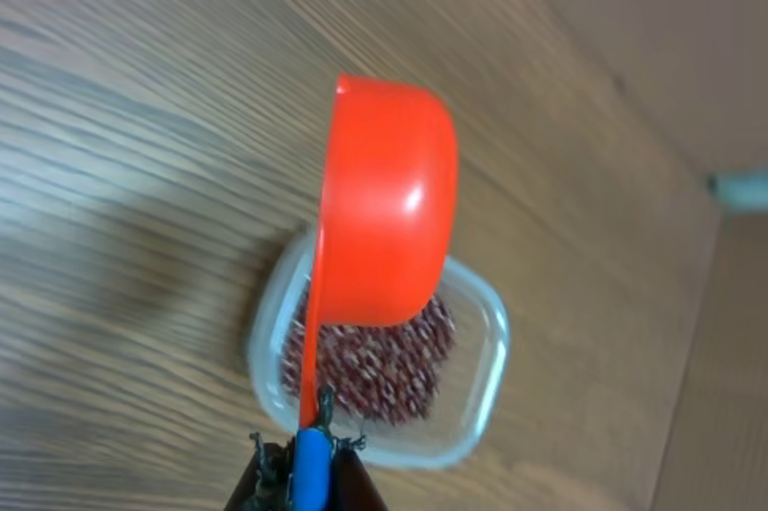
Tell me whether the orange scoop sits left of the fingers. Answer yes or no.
No

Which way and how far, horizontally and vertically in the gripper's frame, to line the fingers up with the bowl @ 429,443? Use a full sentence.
The sideways and vertical offset from the gripper's axis to the bowl @ 429,443 is 2.5 inches to the right and 5.6 inches down.

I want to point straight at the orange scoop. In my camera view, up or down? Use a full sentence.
Going by the hand-eye camera, the hand must shift toward the orange scoop up.

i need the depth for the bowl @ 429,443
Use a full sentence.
The camera is separated from the bowl @ 429,443 by 12.1 inches.

